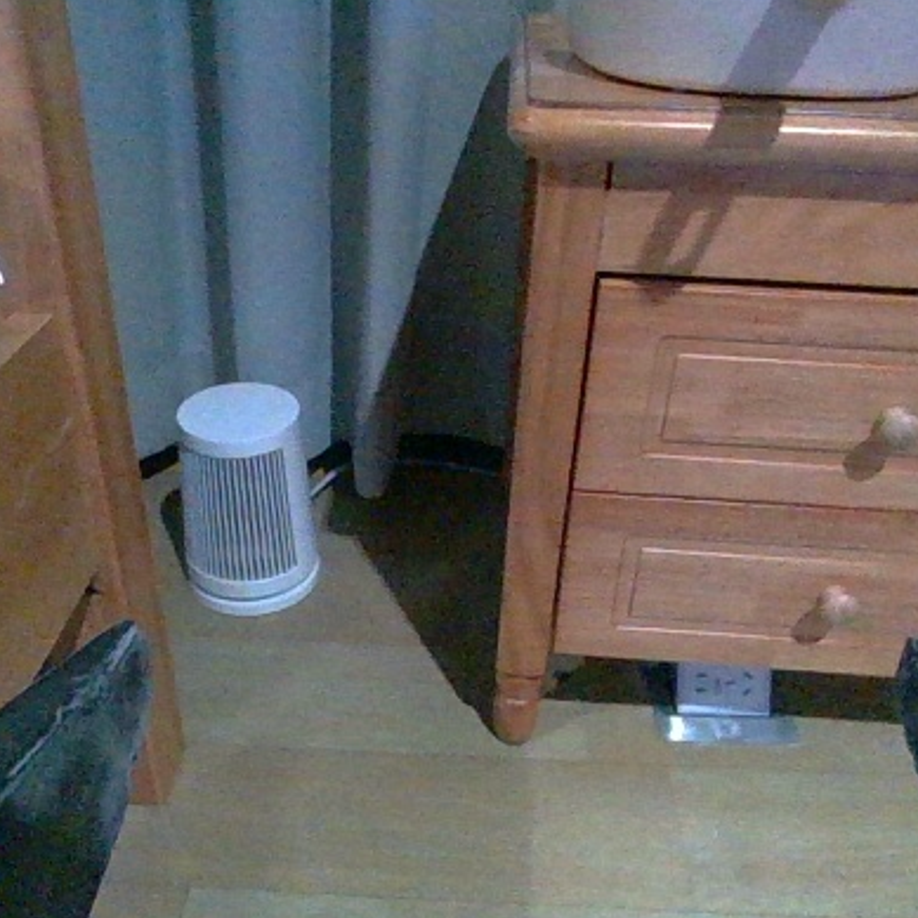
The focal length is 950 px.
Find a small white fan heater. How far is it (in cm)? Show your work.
Location: (246, 496)
Opposite edges: (243, 382), (254, 613)
Size in the image = sqrt((254 - 243)**2 + (613 - 382)**2) = 231 px
Actual size ~ 22.4 cm
Distance = focal length * actual size / size in the image = 950 * 22.4 / 231 = 92.1 cm
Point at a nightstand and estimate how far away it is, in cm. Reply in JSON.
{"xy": [864, 312], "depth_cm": 55.1}
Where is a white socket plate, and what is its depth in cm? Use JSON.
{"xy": [723, 692], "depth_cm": 83.1}
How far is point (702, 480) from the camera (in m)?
0.62
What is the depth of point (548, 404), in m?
0.59
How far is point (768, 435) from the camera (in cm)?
59.8
